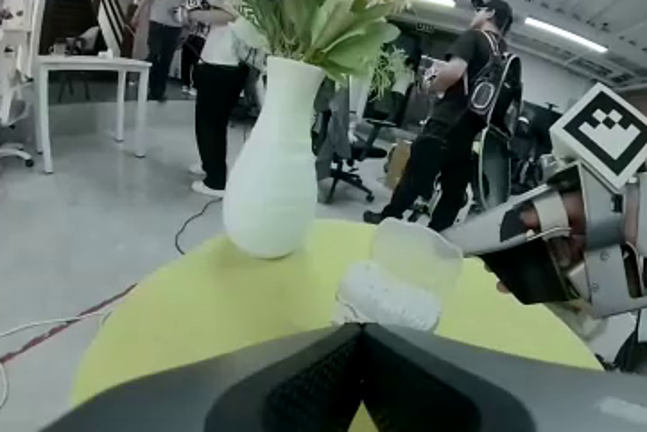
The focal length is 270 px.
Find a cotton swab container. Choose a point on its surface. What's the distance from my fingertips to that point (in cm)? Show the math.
Where the fingertips would meet: at (375, 321), depth ≈ 11.0 cm
Cotton swab container: at (386, 296), depth ≈ 16.5 cm
Forward = object depth − fingertip depth = 16.5 − 11.0 = 5.5 cm
Right of the fingertips ≈ 1.1 cm
Down from the fingertips ≈ 1.0 cm
Straight-line distance = √(forward² + right² + down²) = √(5.5² + 1.1² + 1.0²) = 5.7 cm
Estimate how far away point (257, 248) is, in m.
0.260
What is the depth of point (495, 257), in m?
0.209
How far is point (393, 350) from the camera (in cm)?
8.6
